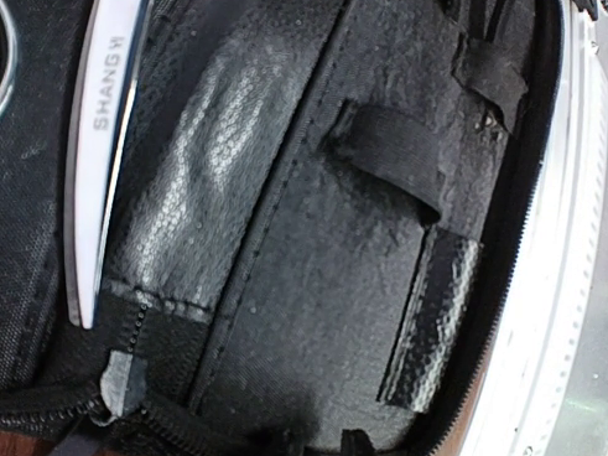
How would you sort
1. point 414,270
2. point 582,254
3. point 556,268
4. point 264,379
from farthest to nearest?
1. point 582,254
2. point 556,268
3. point 414,270
4. point 264,379

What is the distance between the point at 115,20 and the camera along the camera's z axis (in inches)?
2.42

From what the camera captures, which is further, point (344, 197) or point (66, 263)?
point (344, 197)

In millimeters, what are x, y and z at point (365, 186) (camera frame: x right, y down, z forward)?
(15, -10, 103)

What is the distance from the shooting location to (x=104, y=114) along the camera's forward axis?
0.206ft

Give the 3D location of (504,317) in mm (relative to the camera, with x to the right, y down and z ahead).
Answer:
(90, 40, 169)

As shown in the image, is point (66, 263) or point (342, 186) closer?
point (66, 263)

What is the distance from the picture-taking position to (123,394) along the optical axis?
0.066 metres

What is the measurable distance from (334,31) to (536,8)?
0.126 meters

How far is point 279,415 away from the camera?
0.093 metres

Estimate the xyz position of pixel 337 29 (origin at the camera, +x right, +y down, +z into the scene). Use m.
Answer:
(0.008, -0.048, 0.094)

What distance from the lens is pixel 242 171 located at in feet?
0.271

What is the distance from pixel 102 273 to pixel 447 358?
0.346ft

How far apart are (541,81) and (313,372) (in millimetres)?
145

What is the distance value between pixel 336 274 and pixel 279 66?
1.97 inches

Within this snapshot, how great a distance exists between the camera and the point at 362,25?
0.321ft

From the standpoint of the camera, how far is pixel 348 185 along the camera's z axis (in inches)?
3.92

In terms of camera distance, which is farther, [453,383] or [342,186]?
[453,383]

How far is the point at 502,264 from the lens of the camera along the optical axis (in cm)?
13.4

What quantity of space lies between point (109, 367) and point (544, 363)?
0.736 feet

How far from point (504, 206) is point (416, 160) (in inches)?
2.29

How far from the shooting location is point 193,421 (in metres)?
0.076

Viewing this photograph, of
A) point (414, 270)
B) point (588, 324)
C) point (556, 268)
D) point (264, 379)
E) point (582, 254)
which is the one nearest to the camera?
point (264, 379)
